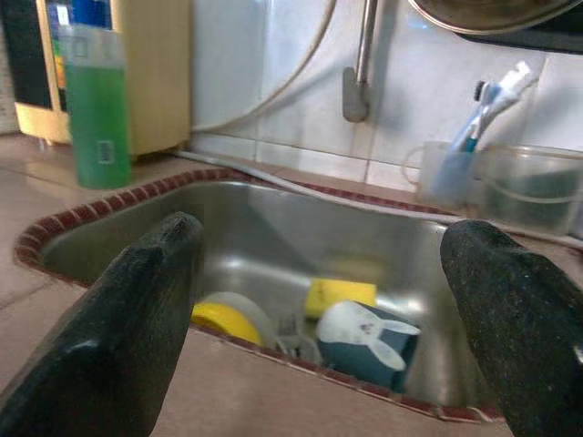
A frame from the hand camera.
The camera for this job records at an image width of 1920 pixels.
Operator: Could you work out the distance between the teal cup at 363,331 and point 283,106 (inches)?
Robot: 14.1 inches.
Operator: How far away does the teal cup at 363,331 sit from the point where this was shot (inches)?
Robot: 14.6 inches.
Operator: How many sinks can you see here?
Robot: Just one sink
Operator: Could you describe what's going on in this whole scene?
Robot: A gripper with two dark fingers is facing a metal sink set into a tiled counter, with a few items lying in the basin. A bottle stands on the left, and clear containers sit on the right in front of a pale tiled wall. A hose runs along the back of the counter.
Operator: Point 419,381 and point 333,224: distance (inches)?
Robot: 8.5 inches.
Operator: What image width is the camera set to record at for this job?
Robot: 1920 pixels
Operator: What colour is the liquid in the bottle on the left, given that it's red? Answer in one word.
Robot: Green
Operator: Checking: how far is point 363,325 from point 228,374 (inches)?
Robot: 8.7 inches.
